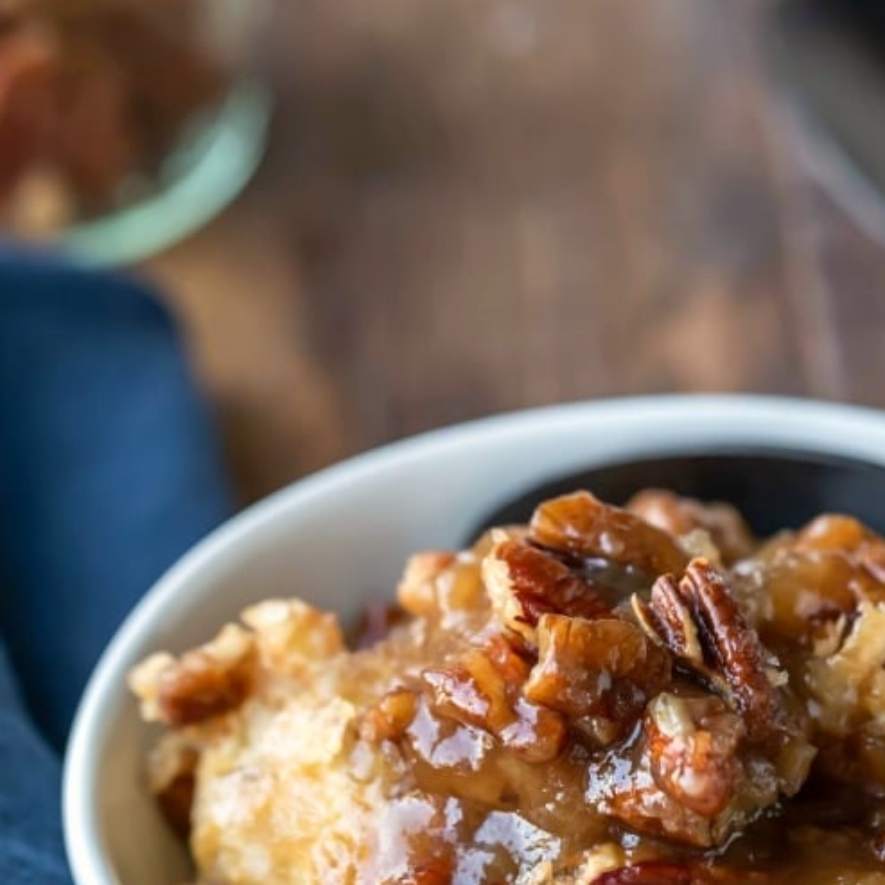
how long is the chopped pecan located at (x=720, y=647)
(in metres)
It's about 0.020 metres long.

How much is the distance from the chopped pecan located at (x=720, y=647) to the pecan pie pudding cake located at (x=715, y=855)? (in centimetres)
They're about 2.0 centimetres apart.

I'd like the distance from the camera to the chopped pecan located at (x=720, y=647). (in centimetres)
It's 35.9 centimetres away.

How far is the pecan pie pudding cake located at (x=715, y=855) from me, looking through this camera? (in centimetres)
I'd say 35.6 centimetres.

